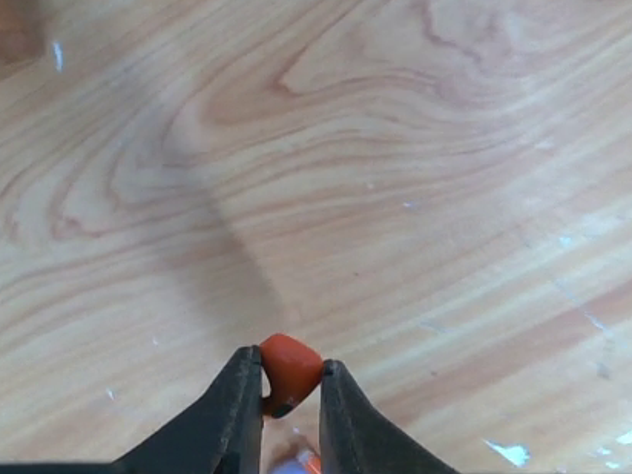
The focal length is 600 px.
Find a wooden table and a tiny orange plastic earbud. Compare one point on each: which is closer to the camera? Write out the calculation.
Wooden table: at (483, 149), depth ≈ 16.6 cm
Tiny orange plastic earbud: at (292, 367), depth ≈ 13.2 cm
Depths: 13.2 < 16.6
Answer: tiny orange plastic earbud
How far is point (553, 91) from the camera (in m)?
0.16
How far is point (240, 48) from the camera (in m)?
0.15
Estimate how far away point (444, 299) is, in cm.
18.6
